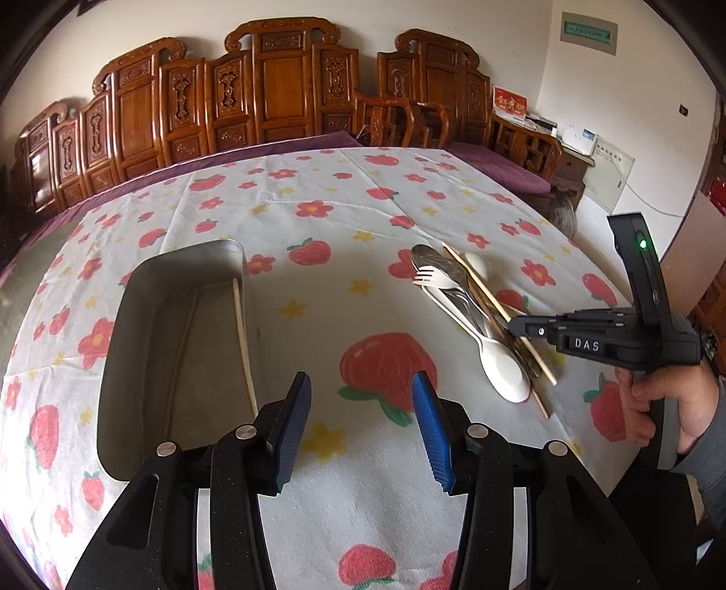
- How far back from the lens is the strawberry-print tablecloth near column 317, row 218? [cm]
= 36.9
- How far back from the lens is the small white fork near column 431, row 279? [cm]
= 27.6
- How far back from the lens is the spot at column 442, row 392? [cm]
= 21.0
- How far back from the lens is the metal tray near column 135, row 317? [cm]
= 19.4
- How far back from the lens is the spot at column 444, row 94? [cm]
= 110.9
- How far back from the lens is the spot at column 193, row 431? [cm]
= 16.7
